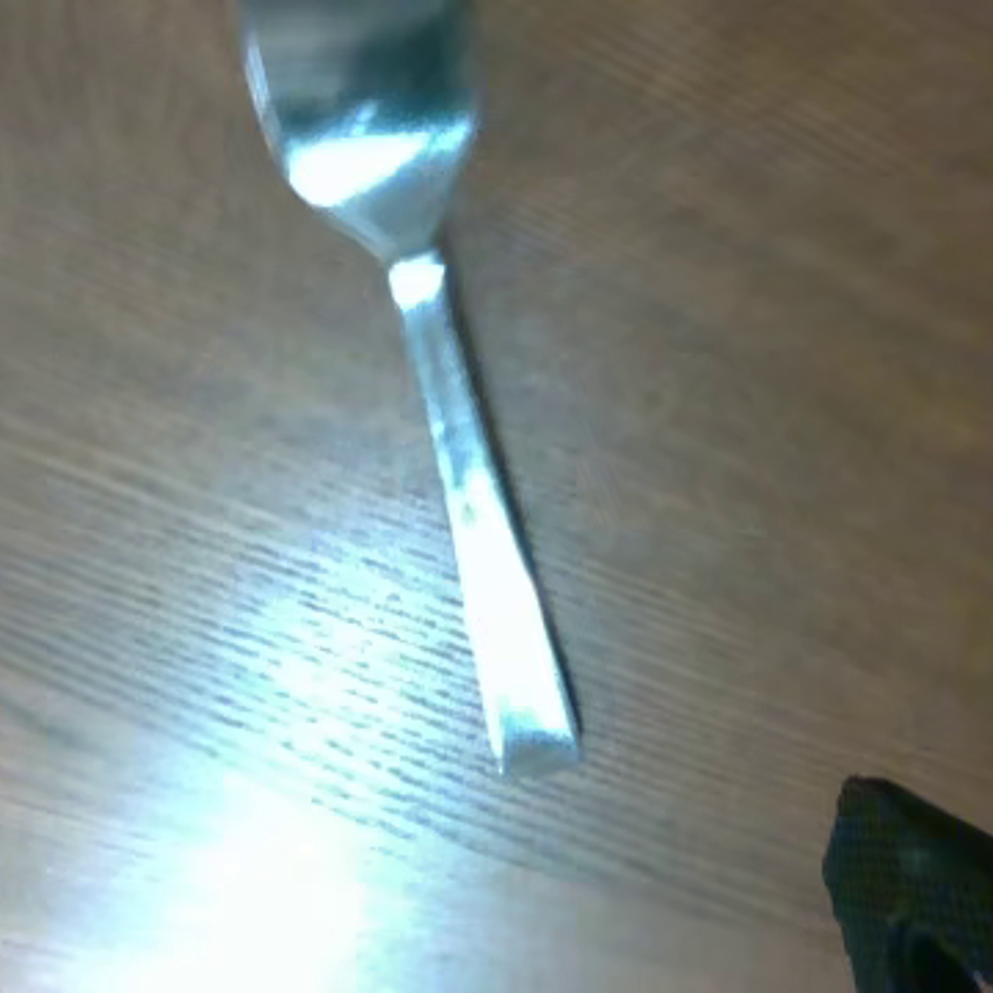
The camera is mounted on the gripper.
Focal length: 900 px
Give me the side offset to the fork, measured from the fingertips.
Answer:
0.2 inches to the left
Up or down in my own frame, to aim at the fork?
(A) up
(B) down
Answer:
A
In the approach direction, what's the distance between the fingertips and the fork?
(A) 5.2 inches
(B) 1.1 inches
(C) 2.4 inches
Answer:
C
